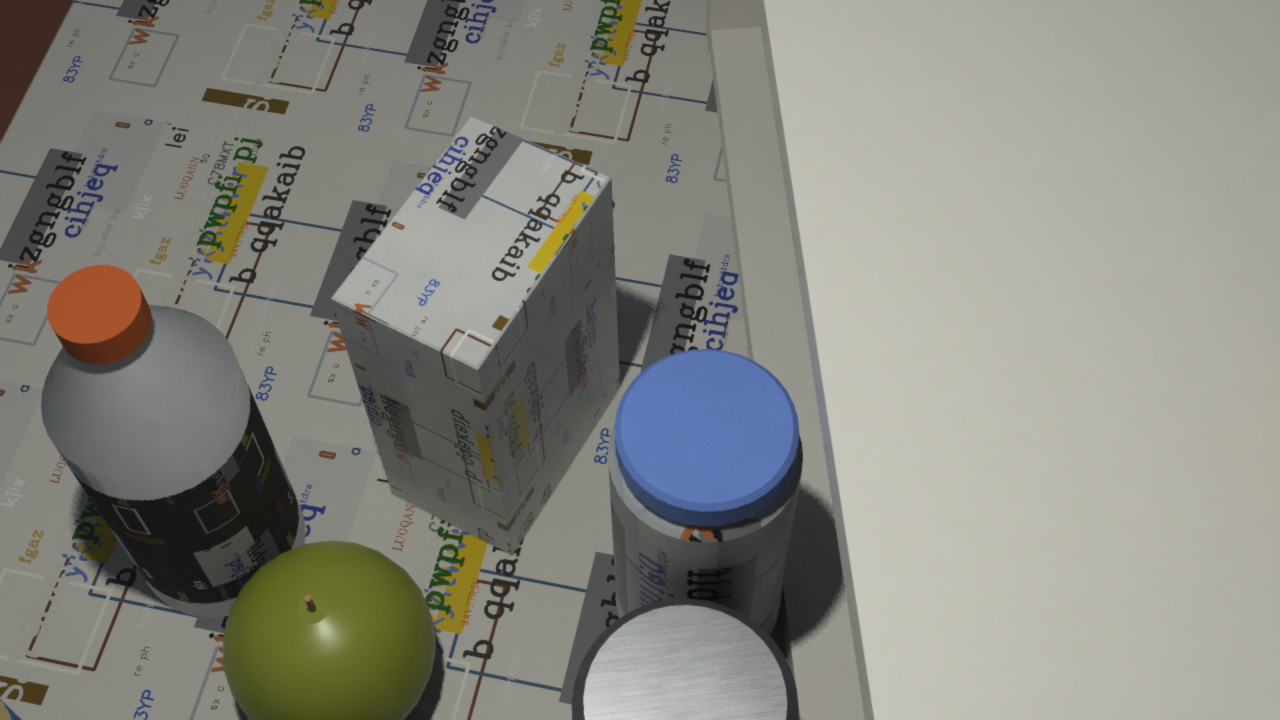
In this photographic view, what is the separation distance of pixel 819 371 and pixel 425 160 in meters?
0.334

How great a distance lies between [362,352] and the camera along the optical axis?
1.932 ft

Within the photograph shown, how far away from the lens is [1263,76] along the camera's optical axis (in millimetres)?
563

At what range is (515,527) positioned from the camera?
26.27 inches

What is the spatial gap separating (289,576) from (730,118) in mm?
310

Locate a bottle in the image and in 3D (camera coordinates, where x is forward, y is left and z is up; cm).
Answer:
(166, 441), at (55.7, 16.0, -2.7)

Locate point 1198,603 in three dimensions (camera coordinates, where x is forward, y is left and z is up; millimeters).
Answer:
(465, -157, -69)

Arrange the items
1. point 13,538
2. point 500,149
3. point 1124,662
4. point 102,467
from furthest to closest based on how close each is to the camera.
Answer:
point 13,538
point 500,149
point 102,467
point 1124,662

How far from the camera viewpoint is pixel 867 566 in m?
0.472

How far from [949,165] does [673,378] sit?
0.115 meters

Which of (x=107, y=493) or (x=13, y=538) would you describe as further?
(x=13, y=538)

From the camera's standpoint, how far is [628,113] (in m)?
0.799

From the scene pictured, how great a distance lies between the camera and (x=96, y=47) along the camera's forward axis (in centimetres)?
82.4

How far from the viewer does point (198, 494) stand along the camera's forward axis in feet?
1.913

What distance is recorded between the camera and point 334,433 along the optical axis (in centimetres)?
71.1

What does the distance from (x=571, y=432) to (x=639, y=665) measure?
160mm

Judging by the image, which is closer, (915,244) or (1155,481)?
(1155,481)

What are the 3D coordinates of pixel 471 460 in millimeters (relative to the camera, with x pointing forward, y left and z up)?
(619, 63, -38)
